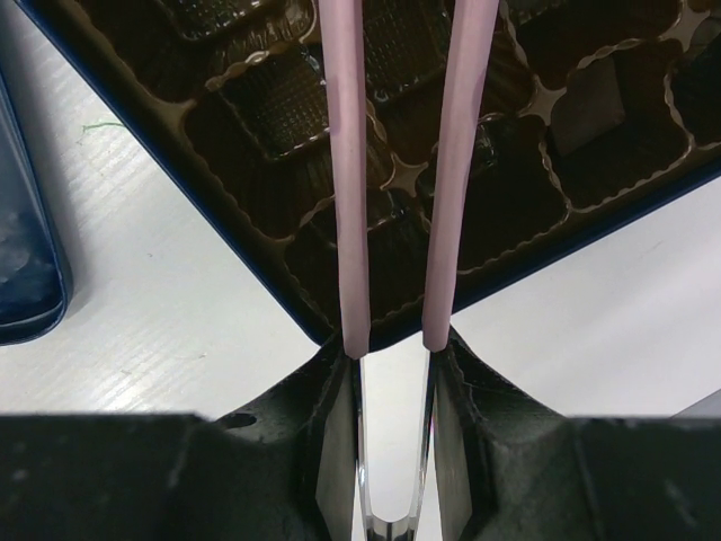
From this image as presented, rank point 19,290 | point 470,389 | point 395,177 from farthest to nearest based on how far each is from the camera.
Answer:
1. point 19,290
2. point 395,177
3. point 470,389

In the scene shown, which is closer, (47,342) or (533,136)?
(533,136)

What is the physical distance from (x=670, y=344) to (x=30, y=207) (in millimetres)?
329

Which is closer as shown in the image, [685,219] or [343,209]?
[343,209]

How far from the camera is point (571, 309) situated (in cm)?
25.1

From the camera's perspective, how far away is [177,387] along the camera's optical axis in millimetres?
233

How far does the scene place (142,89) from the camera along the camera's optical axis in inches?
4.32

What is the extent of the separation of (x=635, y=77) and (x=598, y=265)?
115 millimetres

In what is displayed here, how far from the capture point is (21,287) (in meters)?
0.190

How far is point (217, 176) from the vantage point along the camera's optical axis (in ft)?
0.410

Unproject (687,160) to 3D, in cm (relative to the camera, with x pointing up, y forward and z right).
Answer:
(3.5, 14.5, 10.4)

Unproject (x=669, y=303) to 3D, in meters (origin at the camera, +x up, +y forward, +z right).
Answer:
(-0.019, 0.263, 0.177)

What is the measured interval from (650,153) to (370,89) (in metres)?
0.094

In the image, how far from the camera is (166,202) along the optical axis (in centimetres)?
18.1

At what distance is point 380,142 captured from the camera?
0.134m

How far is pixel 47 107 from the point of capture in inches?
6.19

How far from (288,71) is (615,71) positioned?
0.103 metres
